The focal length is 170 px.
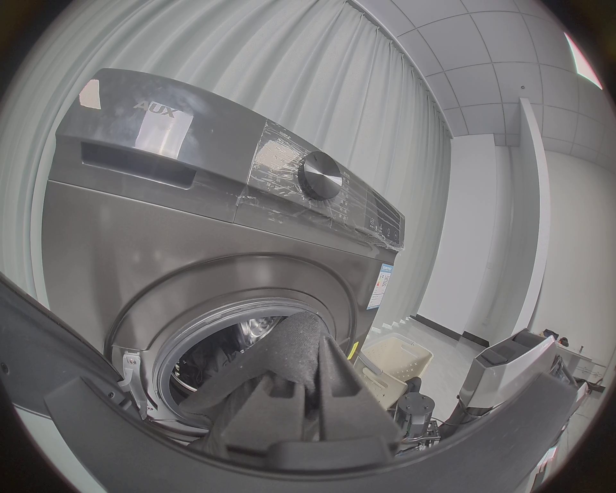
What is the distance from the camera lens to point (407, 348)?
71.6 cm

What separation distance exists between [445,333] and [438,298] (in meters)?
0.49

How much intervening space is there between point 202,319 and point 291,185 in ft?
0.61

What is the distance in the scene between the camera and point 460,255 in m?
1.71

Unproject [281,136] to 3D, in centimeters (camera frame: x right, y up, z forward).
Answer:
(-3.1, 12.3, 16.7)

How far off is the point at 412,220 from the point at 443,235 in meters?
1.08

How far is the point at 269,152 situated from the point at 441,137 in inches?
108.76

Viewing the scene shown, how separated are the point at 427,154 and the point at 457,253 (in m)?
1.34

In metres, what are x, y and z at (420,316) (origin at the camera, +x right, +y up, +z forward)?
(1.597, -1.021, 1.990)

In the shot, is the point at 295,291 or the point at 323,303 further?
the point at 323,303

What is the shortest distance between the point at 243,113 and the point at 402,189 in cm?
138.1

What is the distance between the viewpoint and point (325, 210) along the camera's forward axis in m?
0.21

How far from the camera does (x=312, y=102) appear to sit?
0.69 meters

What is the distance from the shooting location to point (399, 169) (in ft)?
3.72

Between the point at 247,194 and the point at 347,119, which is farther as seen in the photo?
the point at 347,119

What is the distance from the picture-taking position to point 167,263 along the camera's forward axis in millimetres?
129

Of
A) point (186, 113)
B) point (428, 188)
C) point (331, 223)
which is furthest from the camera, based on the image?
point (428, 188)

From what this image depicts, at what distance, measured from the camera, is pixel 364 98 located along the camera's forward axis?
847 millimetres

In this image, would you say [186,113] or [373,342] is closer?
[186,113]

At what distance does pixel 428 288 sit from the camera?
1983 mm

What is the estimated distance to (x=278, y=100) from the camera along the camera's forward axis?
1.955 ft

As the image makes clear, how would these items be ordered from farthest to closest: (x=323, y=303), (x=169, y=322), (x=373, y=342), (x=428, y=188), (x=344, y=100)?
(x=428, y=188) → (x=344, y=100) → (x=373, y=342) → (x=323, y=303) → (x=169, y=322)

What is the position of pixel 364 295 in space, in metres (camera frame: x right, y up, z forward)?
(0.119, -0.106, 0.332)
